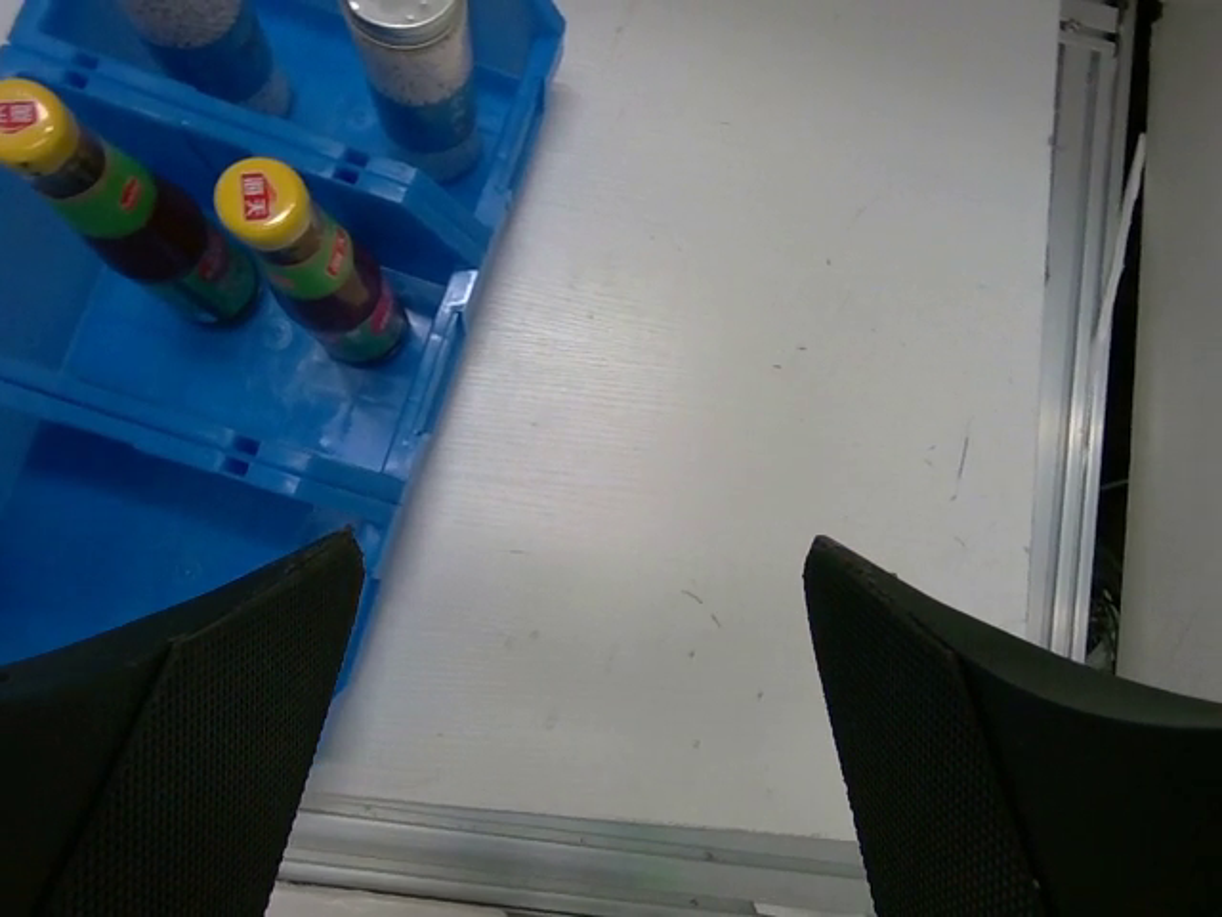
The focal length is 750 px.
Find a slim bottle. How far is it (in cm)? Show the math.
Position in the image: (134, 218)
Edges: (90, 244), (146, 169)
Size in pixels = sqrt((146 - 90)**2 + (244 - 169)**2) = 94 px
True size ~ 4.3 cm
Depth = focal length * true size / size in pixels = 750 * 4.3 / 94 = 34.3 cm
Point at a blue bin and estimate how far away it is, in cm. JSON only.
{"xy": [176, 453], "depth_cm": 34.6}
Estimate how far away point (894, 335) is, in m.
0.512
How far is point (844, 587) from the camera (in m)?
0.124
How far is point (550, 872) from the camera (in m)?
0.459
